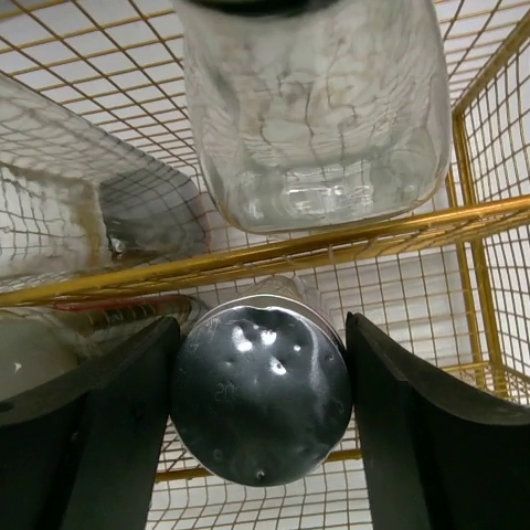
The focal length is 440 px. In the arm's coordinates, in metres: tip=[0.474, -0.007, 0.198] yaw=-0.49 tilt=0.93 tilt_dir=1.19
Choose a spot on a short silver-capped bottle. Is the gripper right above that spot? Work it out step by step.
Short silver-capped bottle: at (261, 395)
Spot straight below the gripper: (262, 324)
Error right in the image ≈ 0.002 m
Error up in the image ≈ -0.019 m
Image right, in the arm's axes = (cos(yaw), sin(yaw)) = (cos(-0.49), sin(-0.49)) = (0.882, -0.471)
Image up, in the arm's axes = (-sin(yaw), cos(yaw)) = (0.471, 0.882)
Move = error right × image right + error up × image up = 0.002 × (0.882, -0.471) + (-0.019) × (0.471, 0.882) = (-0.007, -0.018) m
Target = tip + move = (0.474, -0.007) + (-0.007, -0.018) = (0.467, -0.025) m
Length of the move = √((-0.007)² + (-0.018)²) = 0.019 m
Lined up (within 0.02 m)? 0.019 < 0.02, so yes
